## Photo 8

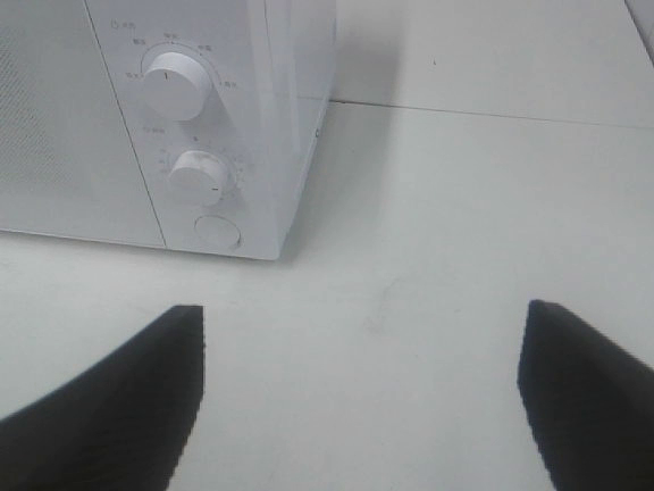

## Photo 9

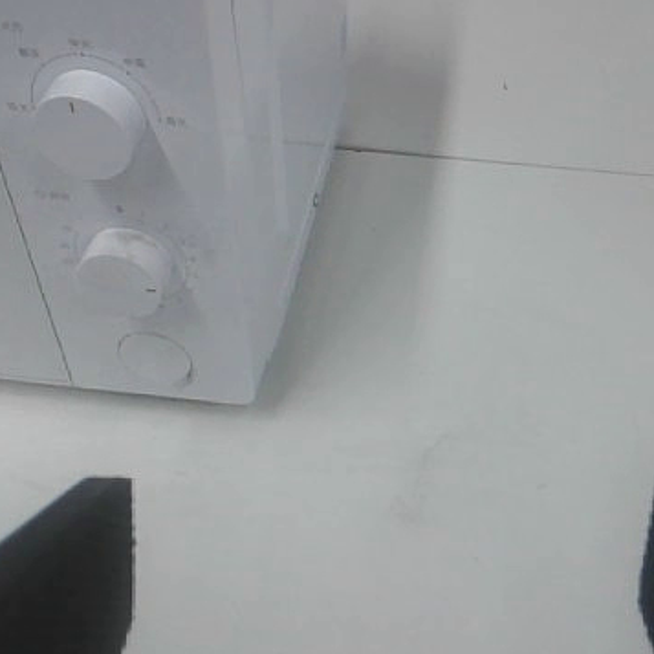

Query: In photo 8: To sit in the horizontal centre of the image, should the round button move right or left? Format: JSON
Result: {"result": "right"}
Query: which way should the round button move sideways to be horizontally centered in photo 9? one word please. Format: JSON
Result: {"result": "right"}
